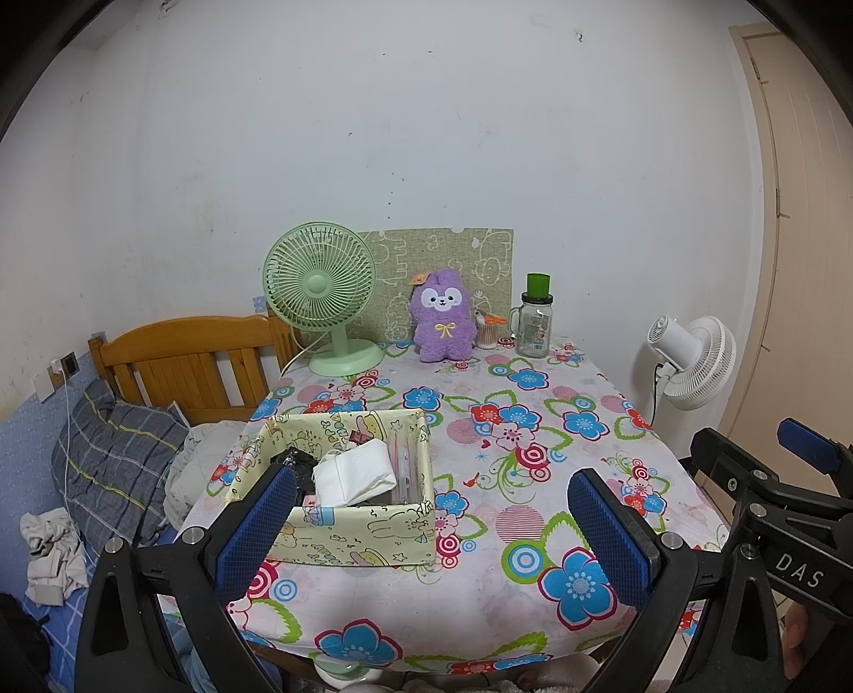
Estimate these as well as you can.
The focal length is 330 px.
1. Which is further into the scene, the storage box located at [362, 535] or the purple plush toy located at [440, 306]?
purple plush toy
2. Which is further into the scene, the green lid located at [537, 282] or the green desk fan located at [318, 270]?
green lid
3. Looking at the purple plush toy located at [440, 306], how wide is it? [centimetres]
12.5
